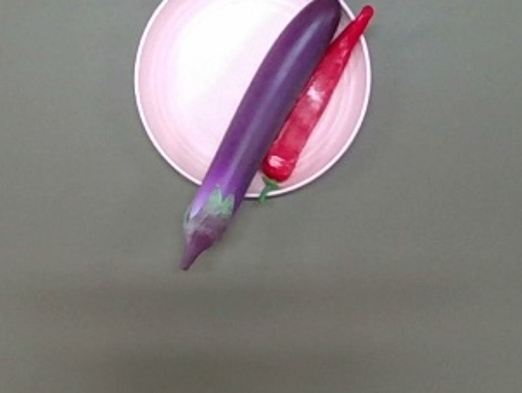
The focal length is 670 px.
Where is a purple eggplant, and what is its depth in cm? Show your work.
Pixel: (292, 57)
Opposite edges: (232, 118), (271, 140)
Size in pixels = sqrt((271 - 232)^2 + (140 - 118)^2) = 45 px
Real size: about 3.6 cm
Depth = focal length * real size / size in pixels = 670 * 3.6 / 45 = 53.6 cm
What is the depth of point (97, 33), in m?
0.583
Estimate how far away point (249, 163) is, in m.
0.531
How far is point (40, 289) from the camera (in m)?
0.614
